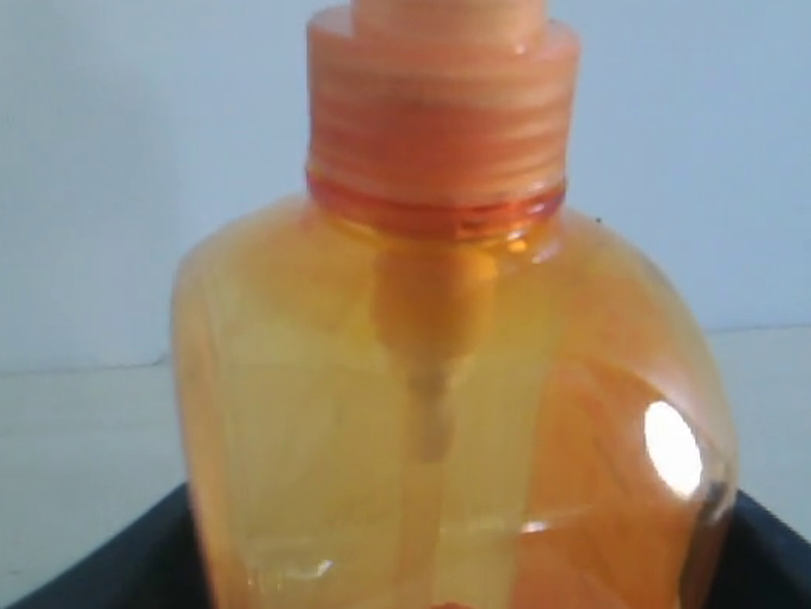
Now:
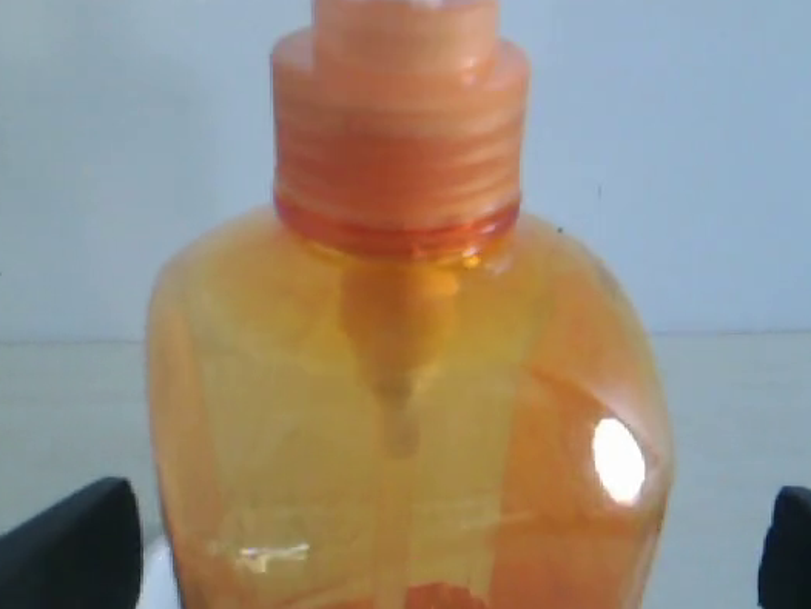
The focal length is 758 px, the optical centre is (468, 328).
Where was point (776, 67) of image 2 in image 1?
[698, 69]
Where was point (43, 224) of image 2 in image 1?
out of view
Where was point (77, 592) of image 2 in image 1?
on the gripper
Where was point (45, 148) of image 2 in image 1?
out of view
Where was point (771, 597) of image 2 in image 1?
on the gripper
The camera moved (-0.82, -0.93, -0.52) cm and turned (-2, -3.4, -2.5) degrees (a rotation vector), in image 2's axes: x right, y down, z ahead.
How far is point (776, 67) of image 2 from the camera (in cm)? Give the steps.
Same point in image 1: (698, 69)
Lens distortion: small
Corrected for the turn = (698, 69) rotated by (2, 3.4, 2.5) degrees = (764, 45)
Shift in y = 45 - 67 = -22 px
Pixels from centre = 45 - 328 = -283 px
Depth = (focal length · move down - pixels from centre · move ahead) / shift = (758 · (-0.93) - (-283) · (-0.52)) / (-22) = (-704.94 - 147.16) / (-22) = -852.1 / (-22) = 38.7 cm
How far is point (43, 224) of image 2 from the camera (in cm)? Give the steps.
Same point in image 1: out of view, so can't triangulate
Estimated depth ≈ 41.4 cm
